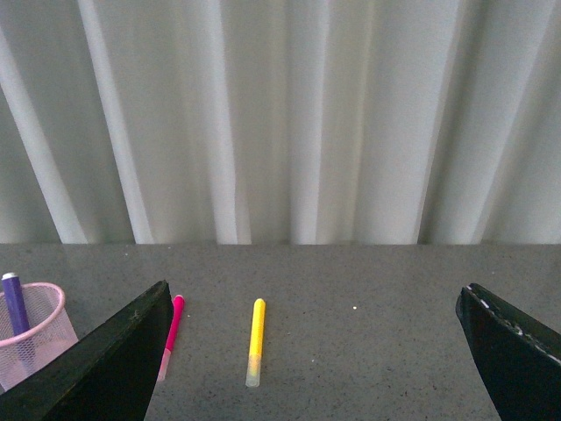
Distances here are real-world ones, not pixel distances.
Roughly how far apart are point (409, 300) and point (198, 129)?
433 mm

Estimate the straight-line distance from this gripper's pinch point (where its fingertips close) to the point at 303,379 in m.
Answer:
0.34

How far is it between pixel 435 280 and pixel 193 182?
1.484 ft

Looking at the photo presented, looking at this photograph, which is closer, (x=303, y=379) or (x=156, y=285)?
(x=156, y=285)

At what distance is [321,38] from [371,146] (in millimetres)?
194

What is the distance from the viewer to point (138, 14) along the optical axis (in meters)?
0.48

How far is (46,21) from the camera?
49.2 centimetres

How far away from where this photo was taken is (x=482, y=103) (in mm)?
533

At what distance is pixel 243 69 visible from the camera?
521 mm

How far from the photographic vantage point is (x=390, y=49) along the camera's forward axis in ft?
1.66

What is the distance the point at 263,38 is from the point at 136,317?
517mm

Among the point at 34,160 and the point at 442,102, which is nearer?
the point at 442,102

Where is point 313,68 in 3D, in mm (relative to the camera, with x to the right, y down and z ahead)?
(47, -214, 509)

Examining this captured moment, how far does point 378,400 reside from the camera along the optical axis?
378mm

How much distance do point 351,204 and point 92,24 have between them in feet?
1.62

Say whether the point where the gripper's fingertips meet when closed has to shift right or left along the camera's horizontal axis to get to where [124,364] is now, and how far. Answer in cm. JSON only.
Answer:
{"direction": "left", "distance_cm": 4.2}

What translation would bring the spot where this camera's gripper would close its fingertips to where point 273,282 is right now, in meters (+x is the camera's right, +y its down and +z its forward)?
(-0.020, 0.085, 0.454)

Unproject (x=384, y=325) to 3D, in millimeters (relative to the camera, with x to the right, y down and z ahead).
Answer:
(140, 150, 471)

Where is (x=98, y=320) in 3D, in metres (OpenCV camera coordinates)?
(-0.255, 0.148, 0.485)

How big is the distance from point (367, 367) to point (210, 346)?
0.640 ft

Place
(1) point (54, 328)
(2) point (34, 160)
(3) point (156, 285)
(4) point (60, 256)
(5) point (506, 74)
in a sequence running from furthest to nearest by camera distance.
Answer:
(4) point (60, 256) → (2) point (34, 160) → (5) point (506, 74) → (1) point (54, 328) → (3) point (156, 285)

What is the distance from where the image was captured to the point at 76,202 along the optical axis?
2.027ft

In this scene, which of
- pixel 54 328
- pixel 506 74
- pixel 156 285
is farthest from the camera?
pixel 506 74

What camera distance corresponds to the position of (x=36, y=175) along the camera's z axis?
2.036 ft

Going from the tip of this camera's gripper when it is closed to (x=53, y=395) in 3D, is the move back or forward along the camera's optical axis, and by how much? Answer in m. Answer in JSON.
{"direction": "back", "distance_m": 0.040}

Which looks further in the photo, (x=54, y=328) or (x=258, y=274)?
(x=258, y=274)

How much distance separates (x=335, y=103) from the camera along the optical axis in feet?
1.76
